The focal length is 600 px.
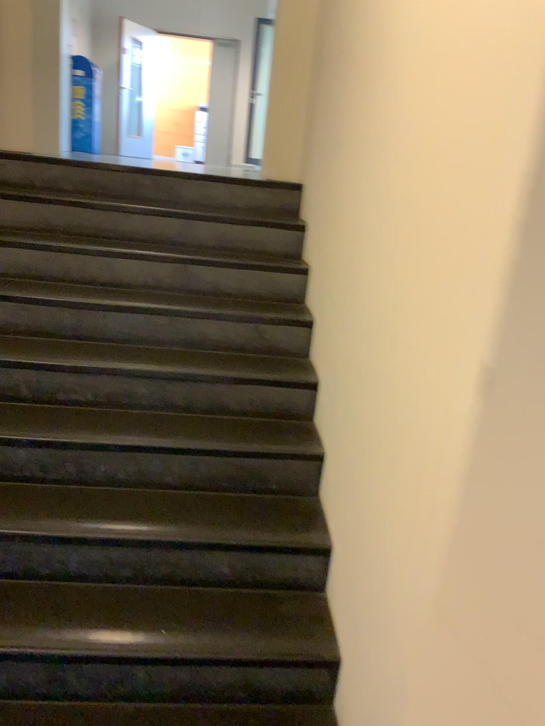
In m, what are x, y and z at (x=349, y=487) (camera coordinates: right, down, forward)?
(0.21, 0.36, 1.63)

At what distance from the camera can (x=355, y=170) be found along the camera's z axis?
1.85 meters

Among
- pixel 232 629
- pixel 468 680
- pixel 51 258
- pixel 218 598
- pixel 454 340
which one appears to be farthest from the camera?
pixel 51 258

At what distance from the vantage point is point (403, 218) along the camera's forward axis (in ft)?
4.39

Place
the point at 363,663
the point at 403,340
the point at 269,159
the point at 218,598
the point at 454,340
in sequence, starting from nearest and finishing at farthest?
the point at 454,340 < the point at 403,340 < the point at 363,663 < the point at 218,598 < the point at 269,159

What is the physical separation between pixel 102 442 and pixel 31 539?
36cm

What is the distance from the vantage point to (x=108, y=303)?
2.45 m

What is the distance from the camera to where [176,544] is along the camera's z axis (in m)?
1.80

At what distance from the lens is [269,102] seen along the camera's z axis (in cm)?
326

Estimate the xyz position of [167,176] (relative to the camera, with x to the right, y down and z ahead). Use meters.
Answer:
(-0.53, -0.92, 3.08)

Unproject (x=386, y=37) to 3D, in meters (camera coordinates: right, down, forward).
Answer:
(0.30, -0.84, 1.59)

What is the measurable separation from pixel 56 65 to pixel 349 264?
2577 millimetres

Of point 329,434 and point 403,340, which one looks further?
point 329,434

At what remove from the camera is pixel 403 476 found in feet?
4.01

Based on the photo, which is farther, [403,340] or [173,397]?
[173,397]

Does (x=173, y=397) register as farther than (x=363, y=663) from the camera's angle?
Yes

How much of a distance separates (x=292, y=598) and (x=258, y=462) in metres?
0.44

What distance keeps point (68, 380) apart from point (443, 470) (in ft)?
5.13

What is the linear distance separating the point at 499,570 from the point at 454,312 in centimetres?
87

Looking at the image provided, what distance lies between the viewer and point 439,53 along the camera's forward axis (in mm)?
1175

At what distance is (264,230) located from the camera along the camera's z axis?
2.93 metres

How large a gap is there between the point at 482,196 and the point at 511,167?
71 mm

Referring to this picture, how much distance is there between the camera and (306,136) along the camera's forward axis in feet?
9.93
